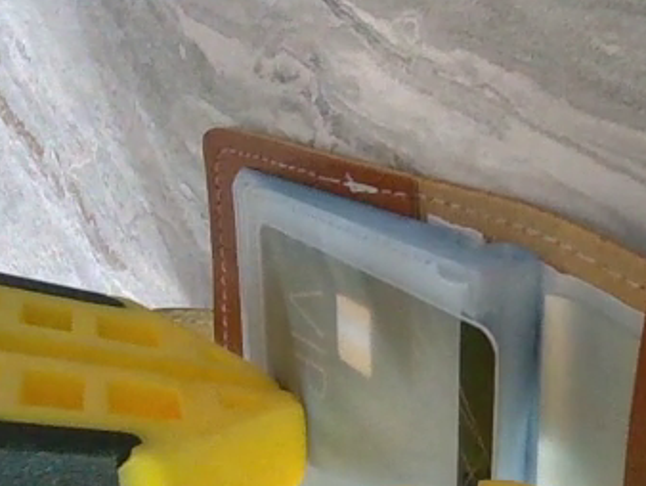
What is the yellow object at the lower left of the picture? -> A finger of the gripper
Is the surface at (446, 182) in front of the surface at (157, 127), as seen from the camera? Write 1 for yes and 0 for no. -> 1
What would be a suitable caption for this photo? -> A yellow gripper finger reaches towards an open brown card holder with clear plastic sleeves.
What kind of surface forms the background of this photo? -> The background is a grey and white surface with a marble-like veined pattern.
